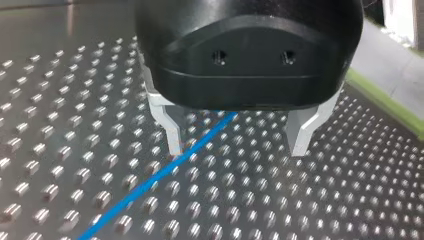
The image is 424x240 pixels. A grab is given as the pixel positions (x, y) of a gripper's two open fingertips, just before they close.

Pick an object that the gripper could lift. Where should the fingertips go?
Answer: [[193, 130], [219, 150]]

